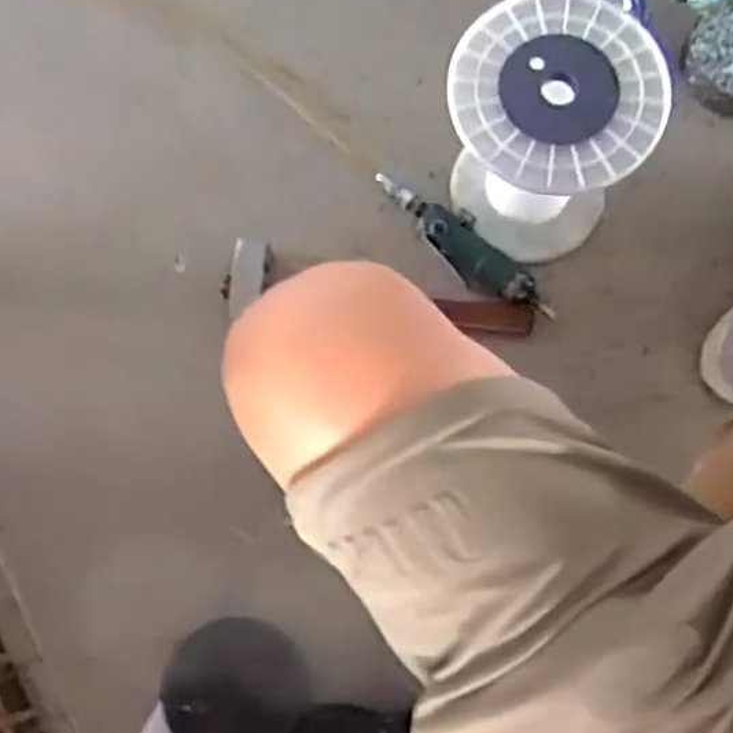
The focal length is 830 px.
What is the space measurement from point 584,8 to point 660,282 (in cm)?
32.3

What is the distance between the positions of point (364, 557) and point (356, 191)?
0.599 meters

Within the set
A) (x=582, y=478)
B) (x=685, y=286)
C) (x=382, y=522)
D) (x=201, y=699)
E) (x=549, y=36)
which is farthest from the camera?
(x=685, y=286)

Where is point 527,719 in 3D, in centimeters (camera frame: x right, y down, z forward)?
(7.6, 16.6, 38.7)

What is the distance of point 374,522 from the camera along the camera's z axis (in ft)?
1.254

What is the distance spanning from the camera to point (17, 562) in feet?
2.627

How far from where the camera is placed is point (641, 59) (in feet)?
2.347

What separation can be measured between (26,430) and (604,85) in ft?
2.185

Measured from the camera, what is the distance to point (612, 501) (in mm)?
427

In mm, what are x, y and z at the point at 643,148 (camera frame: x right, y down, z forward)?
(238, -187, 697)

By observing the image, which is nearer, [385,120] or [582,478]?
[582,478]

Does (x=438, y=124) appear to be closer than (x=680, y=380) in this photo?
No

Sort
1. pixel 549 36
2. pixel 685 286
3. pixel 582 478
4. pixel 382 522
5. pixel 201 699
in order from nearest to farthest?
pixel 382 522 → pixel 582 478 → pixel 549 36 → pixel 201 699 → pixel 685 286

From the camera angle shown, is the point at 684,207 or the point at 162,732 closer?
the point at 162,732

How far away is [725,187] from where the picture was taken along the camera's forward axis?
3.000ft

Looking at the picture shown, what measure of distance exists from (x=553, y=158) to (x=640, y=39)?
0.456ft

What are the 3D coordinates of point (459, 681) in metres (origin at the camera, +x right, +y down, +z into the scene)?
(0.045, 0.153, 0.401)

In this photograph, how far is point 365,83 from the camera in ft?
3.097

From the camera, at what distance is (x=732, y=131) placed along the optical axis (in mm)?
910

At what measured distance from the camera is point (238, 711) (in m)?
0.814

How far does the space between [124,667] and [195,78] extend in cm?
66.0

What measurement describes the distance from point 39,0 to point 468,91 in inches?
22.07

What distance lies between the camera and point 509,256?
34.94 inches
